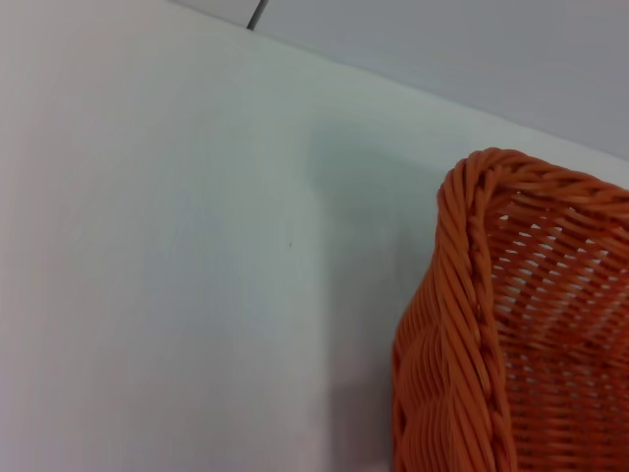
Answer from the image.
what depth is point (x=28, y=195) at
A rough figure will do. about 229 mm
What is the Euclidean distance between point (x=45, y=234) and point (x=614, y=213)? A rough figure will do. about 235 mm
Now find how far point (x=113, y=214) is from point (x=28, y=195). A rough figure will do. about 32 mm
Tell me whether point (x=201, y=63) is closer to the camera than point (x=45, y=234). no
